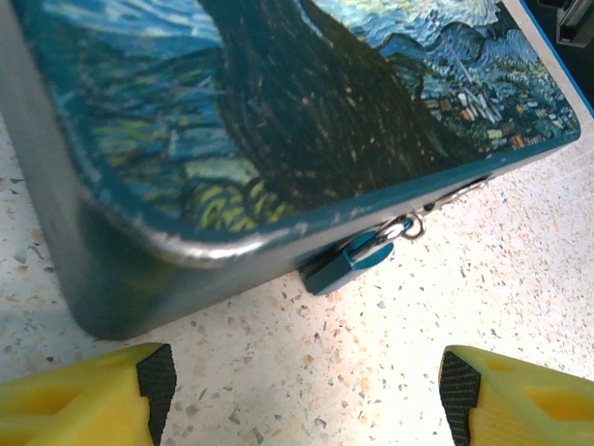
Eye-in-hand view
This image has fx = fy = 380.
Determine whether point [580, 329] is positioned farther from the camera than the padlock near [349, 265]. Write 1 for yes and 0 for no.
1
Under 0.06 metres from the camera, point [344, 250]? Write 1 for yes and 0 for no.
0
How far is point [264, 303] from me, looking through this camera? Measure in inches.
Seen from the camera, point [264, 303] lies at a depth of 5.0 inches.
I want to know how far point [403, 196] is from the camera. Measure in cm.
Point [403, 196] has a depth from the camera of 7.4 centimetres.
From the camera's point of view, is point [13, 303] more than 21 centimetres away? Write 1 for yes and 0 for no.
0
